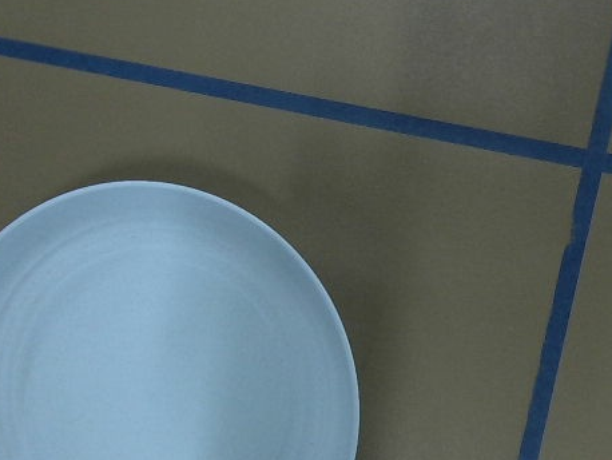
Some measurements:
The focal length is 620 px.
| pixel (519,435) observed depth | 309 millimetres |
| camera-to-pixel (233,225) distance | 316 millimetres |
| sensor-to-pixel (63,415) distance | 337 millimetres |
| viewer distance to pixel (263,425) | 323 millimetres |
| camera range to pixel (437,68) | 323 millimetres |
| 3D dist pixel (279,6) to pixel (332,328) | 174 millimetres |
| pixel (279,6) depth from viewpoint | 338 millimetres |
